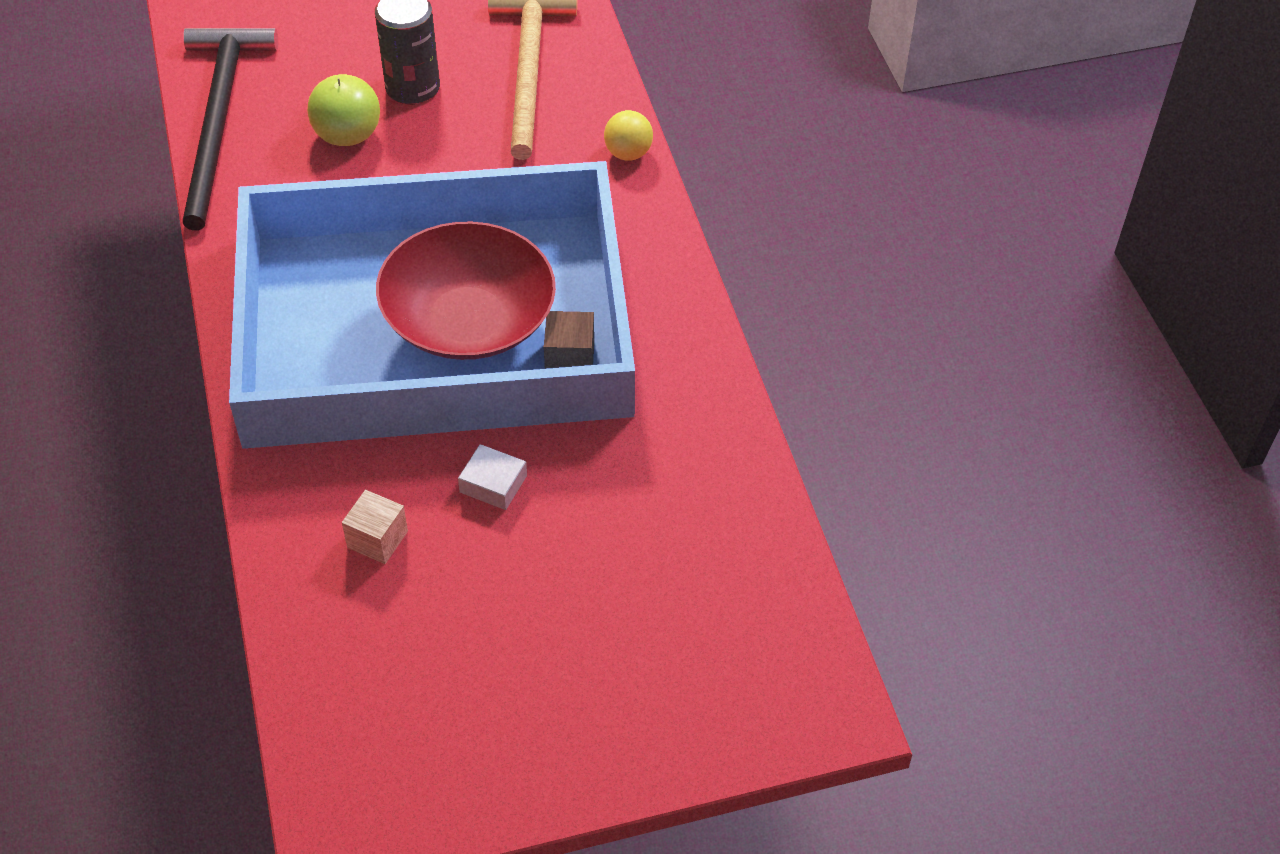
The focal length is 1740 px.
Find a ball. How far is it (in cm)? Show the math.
Location: (628, 135)
Opposite edges: (628, 111), (628, 160)
Size in pixels = 160 - 111 = 49 px
Actual size ≈ 5.5 cm
Depth = focal length · actual size / size in pixels = 1740 · 5.5 / 49 = 195.3 cm
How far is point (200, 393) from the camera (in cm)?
275.9
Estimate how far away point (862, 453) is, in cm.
269.8
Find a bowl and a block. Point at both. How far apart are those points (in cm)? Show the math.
Bowl: pixel (465, 290), depth ≈ 186.5 cm
Block: pixel (492, 477), depth ≈ 171.6 cm
Offset across the image ≈ 20.0 cm
Depth offset = 186.5 - 171.6 = 14.9 cm
Total distance = √(offset across the image² + depth offset²) = √(20.0² + 14.9²) = 24.9 cm
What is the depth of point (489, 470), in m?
1.72
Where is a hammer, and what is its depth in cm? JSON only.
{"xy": [528, 62], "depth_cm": 209.1}
